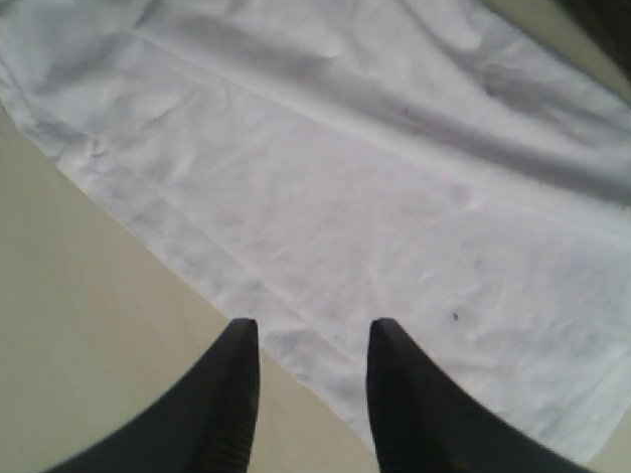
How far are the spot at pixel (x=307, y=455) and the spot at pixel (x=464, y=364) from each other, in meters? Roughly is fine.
about 0.09 meters
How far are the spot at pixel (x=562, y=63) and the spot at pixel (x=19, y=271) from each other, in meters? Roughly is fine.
about 0.30 meters
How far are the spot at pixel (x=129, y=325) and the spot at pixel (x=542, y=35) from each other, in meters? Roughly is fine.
about 0.26 meters
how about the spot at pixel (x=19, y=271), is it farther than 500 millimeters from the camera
nope
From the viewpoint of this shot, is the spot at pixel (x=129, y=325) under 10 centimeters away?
nope
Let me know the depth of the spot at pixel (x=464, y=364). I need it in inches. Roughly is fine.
about 10 inches
